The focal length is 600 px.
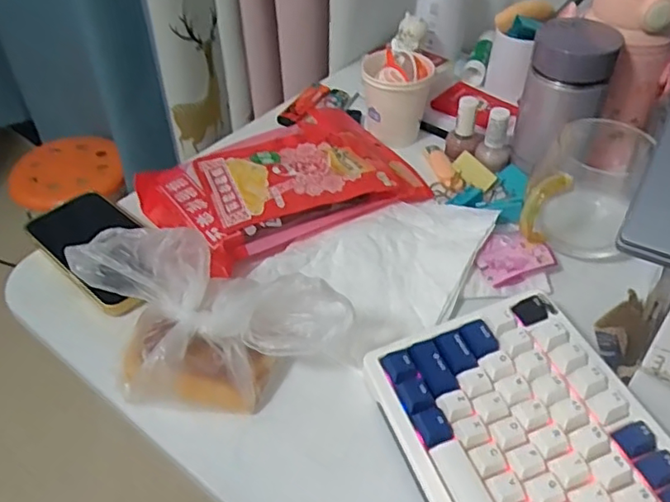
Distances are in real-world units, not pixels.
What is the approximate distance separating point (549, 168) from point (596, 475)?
24.6cm

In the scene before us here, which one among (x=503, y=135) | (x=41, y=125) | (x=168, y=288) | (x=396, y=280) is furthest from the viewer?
(x=41, y=125)

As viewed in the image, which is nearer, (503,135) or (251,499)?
(251,499)

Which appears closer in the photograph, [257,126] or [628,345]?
[628,345]

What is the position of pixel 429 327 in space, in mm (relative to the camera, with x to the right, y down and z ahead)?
(69, 56, 440)

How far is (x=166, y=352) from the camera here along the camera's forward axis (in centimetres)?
38.8

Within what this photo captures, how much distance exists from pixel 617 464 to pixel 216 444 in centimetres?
23.4

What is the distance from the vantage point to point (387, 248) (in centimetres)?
50.4

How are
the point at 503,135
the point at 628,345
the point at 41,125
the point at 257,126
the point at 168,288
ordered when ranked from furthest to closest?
1. the point at 41,125
2. the point at 257,126
3. the point at 503,135
4. the point at 168,288
5. the point at 628,345

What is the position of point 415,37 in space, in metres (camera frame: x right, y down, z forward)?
(0.086, -0.227, 0.642)

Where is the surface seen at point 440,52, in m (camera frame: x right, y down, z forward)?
(0.120, -0.226, 0.687)

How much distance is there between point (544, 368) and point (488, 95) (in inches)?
14.49

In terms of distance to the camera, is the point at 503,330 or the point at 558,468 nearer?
the point at 558,468

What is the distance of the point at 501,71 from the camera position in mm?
669

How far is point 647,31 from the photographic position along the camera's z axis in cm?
50.1

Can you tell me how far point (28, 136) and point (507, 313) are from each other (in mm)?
1759

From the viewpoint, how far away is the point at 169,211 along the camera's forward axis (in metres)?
0.53

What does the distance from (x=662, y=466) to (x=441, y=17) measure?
50.3 cm

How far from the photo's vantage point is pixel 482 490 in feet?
1.11

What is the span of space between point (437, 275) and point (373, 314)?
0.203ft

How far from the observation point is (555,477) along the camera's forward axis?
33.6 cm

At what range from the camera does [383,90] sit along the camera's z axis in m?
0.58

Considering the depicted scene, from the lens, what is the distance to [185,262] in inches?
16.93
